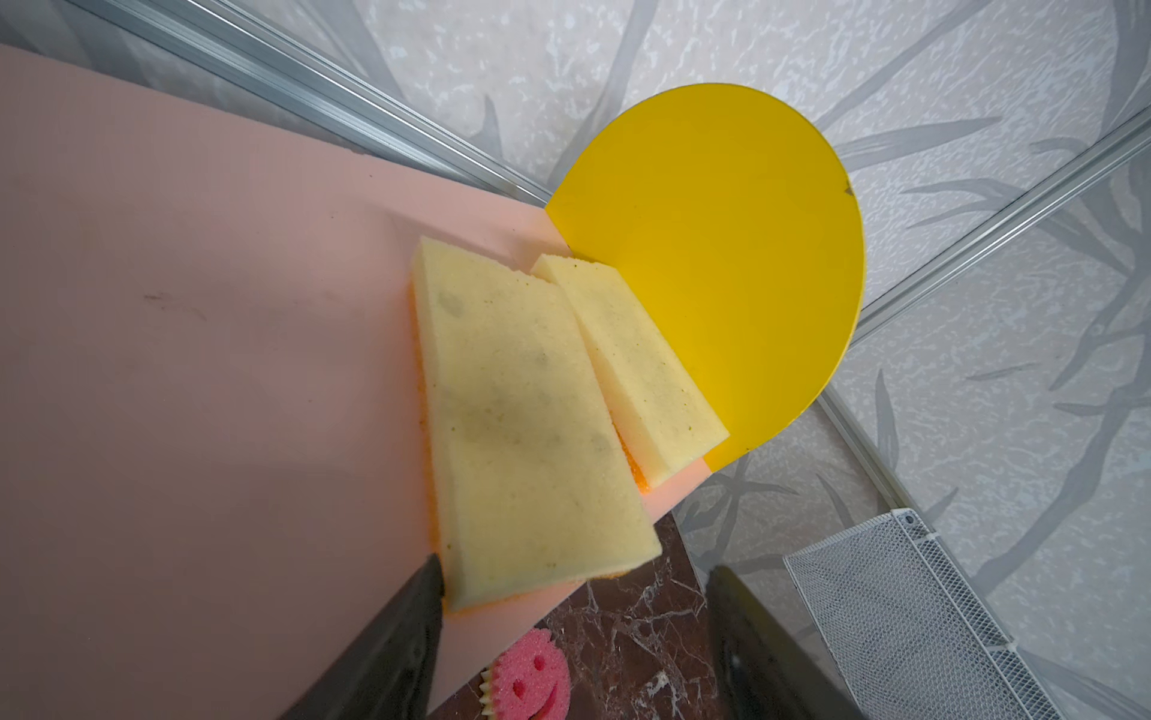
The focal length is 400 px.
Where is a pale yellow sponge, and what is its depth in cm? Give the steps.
Location: (669, 426)
Endpoints: (552, 255), (690, 463)
Apparent size = sqrt((690 - 552)^2 + (463 - 255)^2) = 250 px
True size ≈ 11.5 cm
Depth = focal length * true size / apparent size = 400 * 11.5 / 250 = 18.4 cm
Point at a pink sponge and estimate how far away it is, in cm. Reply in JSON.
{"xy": [525, 686], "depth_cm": 45.2}
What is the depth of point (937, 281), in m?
0.621
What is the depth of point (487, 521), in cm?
10.3
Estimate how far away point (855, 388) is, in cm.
70.4
